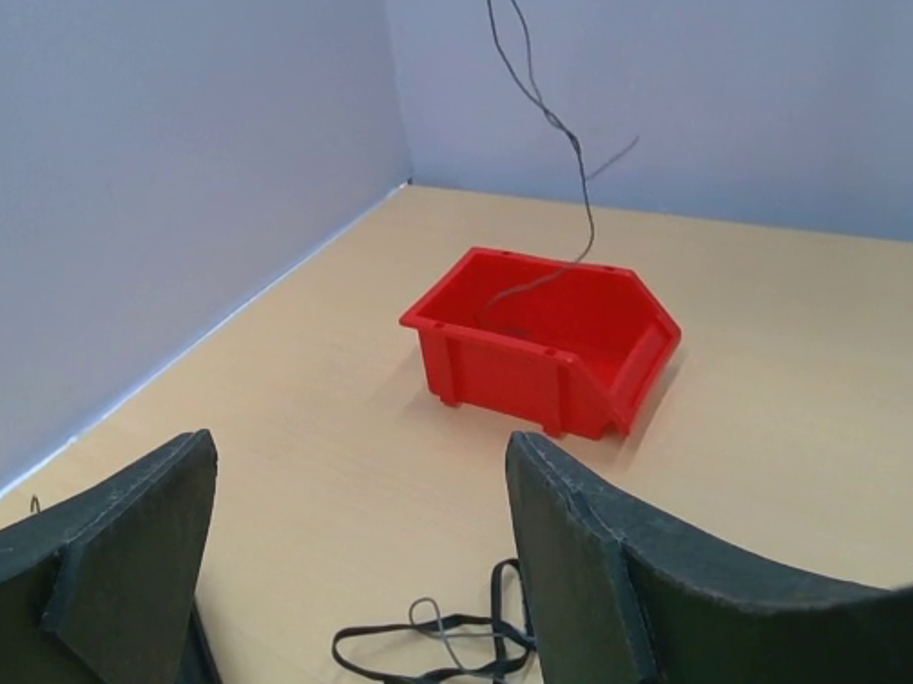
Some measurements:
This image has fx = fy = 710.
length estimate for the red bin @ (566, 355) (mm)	198
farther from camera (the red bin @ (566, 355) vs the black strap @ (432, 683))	red bin
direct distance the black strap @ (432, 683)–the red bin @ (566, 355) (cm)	22.2
